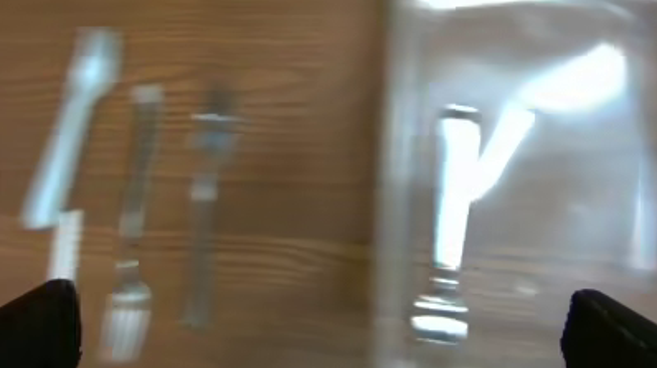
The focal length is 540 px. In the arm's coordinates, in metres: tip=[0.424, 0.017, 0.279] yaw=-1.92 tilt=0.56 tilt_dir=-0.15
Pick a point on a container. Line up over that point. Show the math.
Container: pixel (590, 23)
Going straight down, the gripper lands at: (374, 203)
Offset right in the picture: about 0.149 m
Offset up in the picture: about 0.126 m
Picture right, in the arm's axes = (cos(yaw), sin(yaw)) = (cos(-1.92), sin(-1.92)) = (-0.342, -0.940)
Picture up, in the arm's axes = (-sin(yaw), cos(yaw)) = (0.940, -0.342)
Move = offset right * picture right + offset up * picture up = 0.149 * (-0.342, -0.940) + 0.126 * (0.940, -0.342) = (0.067, -0.183) m
Target = tip + move = (0.424, 0.017) + (0.067, -0.183) = (0.491, -0.166) m
Length of the move = sqrt(0.067^2 + (-0.183)^2) = 0.195 m
Lined up to begin with (within 0.02 m)? 0.195 >= 0.02, so no
